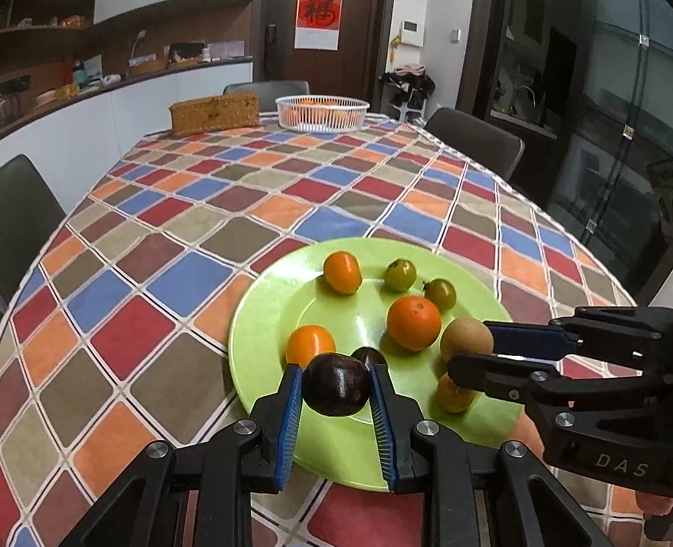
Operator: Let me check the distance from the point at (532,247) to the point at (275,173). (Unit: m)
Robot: Best guess: 0.413 m.
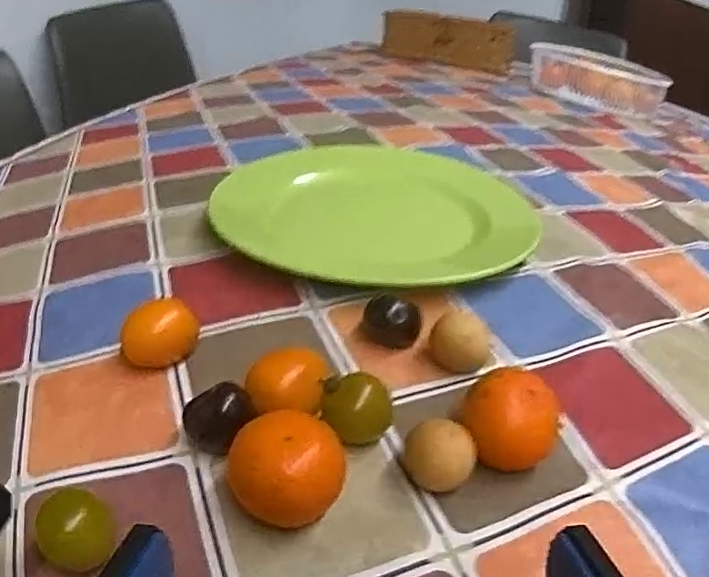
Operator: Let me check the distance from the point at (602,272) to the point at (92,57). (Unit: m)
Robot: Best guess: 1.116 m.
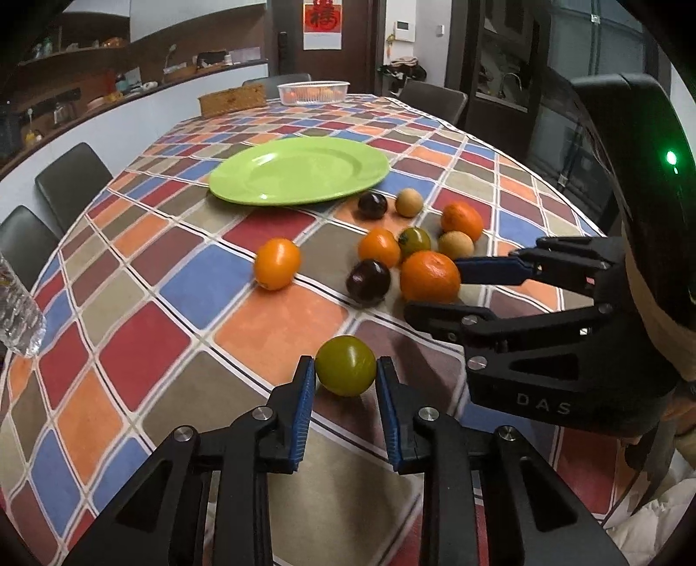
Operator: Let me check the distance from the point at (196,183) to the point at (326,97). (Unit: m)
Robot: Best guess: 0.677 m.
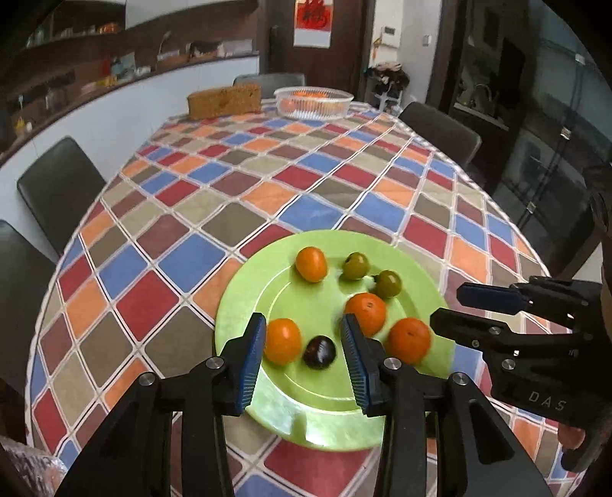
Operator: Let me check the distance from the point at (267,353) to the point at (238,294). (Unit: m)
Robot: Best guess: 0.064 m.
